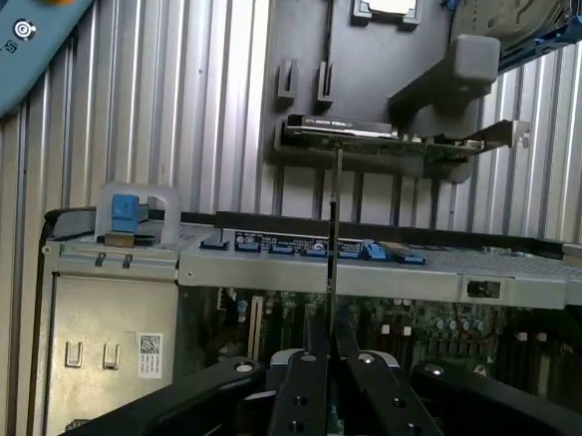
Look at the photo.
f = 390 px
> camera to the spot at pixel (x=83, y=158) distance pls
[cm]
36.5 centimeters
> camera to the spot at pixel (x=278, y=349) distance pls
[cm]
37.2 centimeters
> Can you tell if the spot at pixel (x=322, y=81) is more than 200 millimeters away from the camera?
Yes
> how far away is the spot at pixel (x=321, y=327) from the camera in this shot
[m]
0.138 meters
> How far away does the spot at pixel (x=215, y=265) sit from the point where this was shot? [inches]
8.4 inches
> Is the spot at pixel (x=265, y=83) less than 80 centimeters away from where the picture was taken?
Yes
